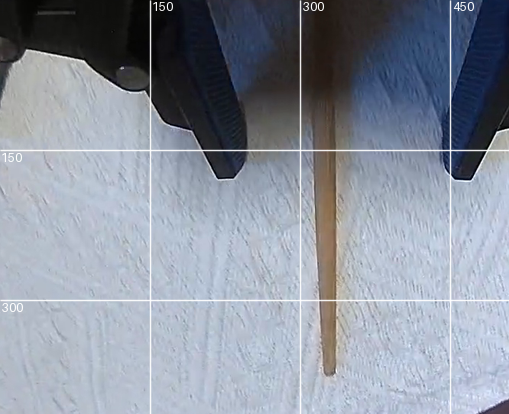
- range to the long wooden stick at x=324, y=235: 13.6 centimeters
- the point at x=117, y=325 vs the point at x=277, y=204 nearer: the point at x=277, y=204
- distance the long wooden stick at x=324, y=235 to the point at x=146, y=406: 10.0 centimeters
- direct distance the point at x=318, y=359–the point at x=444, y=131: 8.3 centimeters
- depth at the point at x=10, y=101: 14.0 centimeters
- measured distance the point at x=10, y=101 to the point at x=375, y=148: 11.7 centimeters
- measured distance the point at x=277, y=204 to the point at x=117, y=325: 7.3 centimeters
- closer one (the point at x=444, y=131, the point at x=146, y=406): the point at x=444, y=131
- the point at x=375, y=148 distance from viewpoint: 12.5 centimeters
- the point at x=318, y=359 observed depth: 15.0 centimeters
